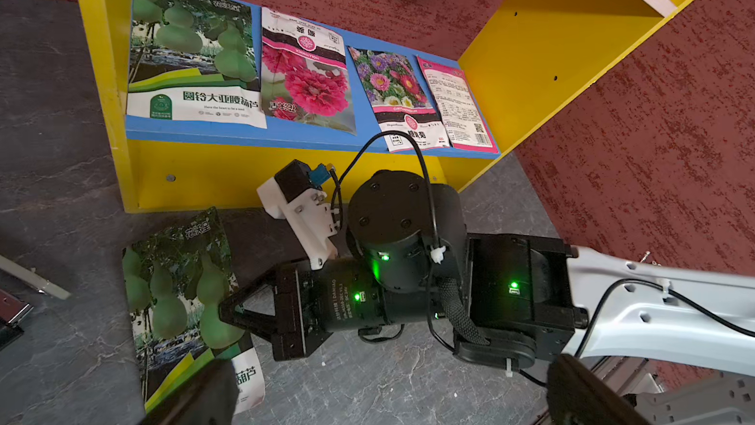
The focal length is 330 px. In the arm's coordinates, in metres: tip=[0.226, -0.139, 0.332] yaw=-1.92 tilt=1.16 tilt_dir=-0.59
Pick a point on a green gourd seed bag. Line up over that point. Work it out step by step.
Green gourd seed bag: at (180, 296)
Going straight down, the gripper lands at: (235, 421)
Offset right in the image ≈ -0.083 m
Offset up in the image ≈ 0.100 m
Image right, in the arm's axes = (cos(yaw), sin(yaw)) = (cos(-1.92), sin(-1.92)) = (-0.342, -0.940)
Image up, in the arm's axes = (-sin(yaw), cos(yaw)) = (0.940, -0.342)
Move = offset right × image right + offset up × image up = -0.083 × (-0.342, -0.940) + 0.100 × (0.940, -0.342) = (0.122, 0.044) m
Goal = tip + move = (0.226, -0.139) + (0.122, 0.044) = (0.348, -0.095) m
Distance to move = √(0.122² + 0.044²) = 0.130 m
Lined up to begin with (within 0.02 m)? 0.130 ≥ 0.02, so no
